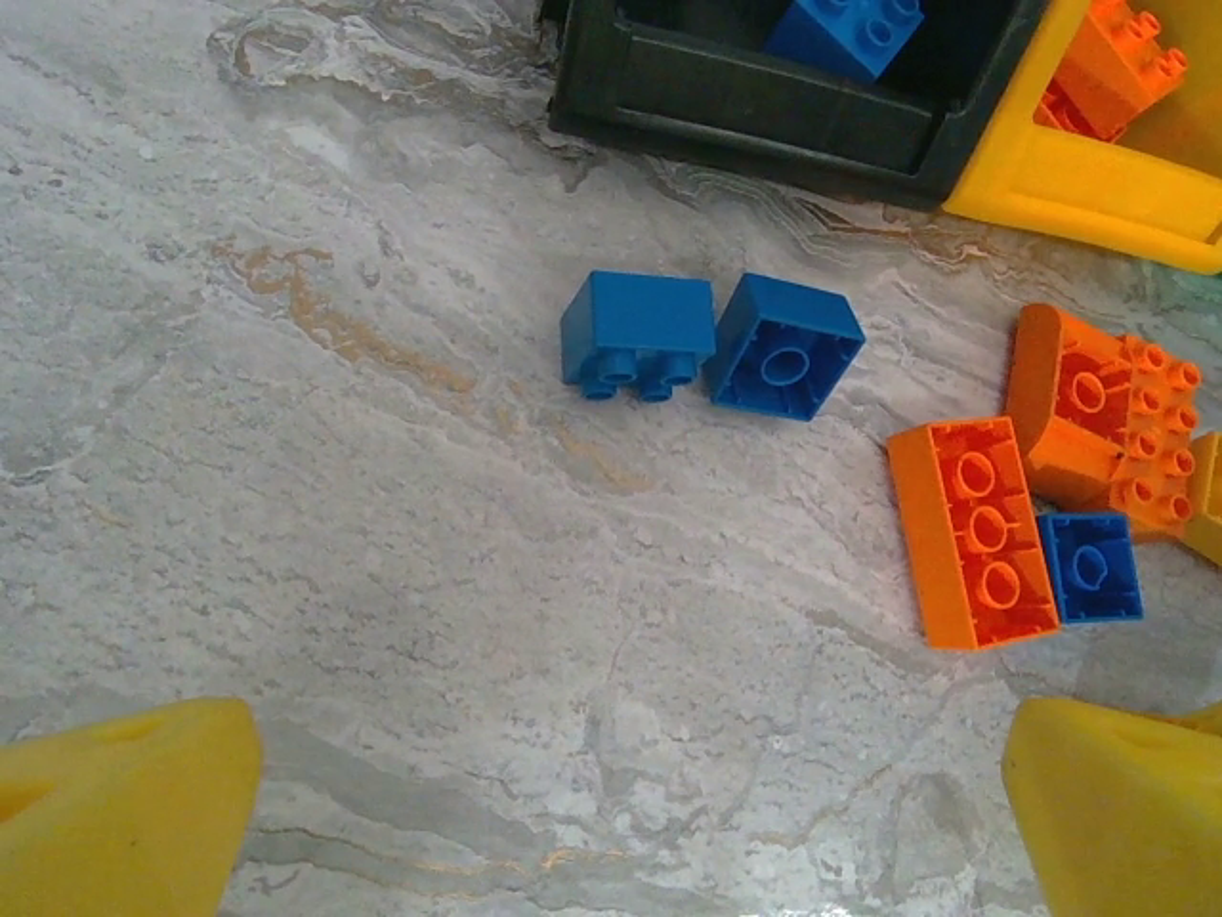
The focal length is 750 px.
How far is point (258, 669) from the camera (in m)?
0.168
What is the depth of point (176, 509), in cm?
16.9
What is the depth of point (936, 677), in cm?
22.2
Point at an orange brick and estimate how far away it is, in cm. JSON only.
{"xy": [961, 486], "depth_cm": 21.3}
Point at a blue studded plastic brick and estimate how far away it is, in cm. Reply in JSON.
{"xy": [791, 339], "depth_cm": 19.7}
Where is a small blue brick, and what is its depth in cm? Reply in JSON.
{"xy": [1089, 545], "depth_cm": 22.6}
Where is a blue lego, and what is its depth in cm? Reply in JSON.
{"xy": [850, 39], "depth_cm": 20.8}
